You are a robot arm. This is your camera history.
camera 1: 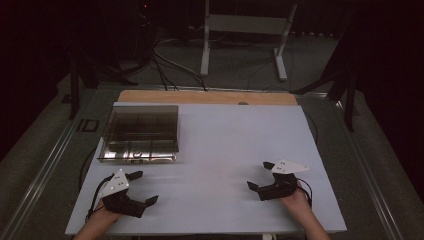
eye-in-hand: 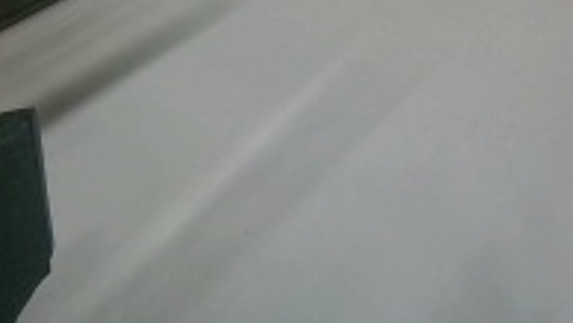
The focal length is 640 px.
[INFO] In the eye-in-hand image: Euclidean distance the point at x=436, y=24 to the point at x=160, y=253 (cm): 13.1
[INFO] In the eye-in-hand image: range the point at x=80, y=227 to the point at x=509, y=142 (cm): 12.4
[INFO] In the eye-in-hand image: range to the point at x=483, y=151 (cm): 18.7
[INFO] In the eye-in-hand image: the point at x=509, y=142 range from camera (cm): 19.1
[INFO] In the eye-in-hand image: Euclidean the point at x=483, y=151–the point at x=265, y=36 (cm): 8.1
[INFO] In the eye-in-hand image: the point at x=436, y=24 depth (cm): 22.7
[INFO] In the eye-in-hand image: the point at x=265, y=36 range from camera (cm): 21.5
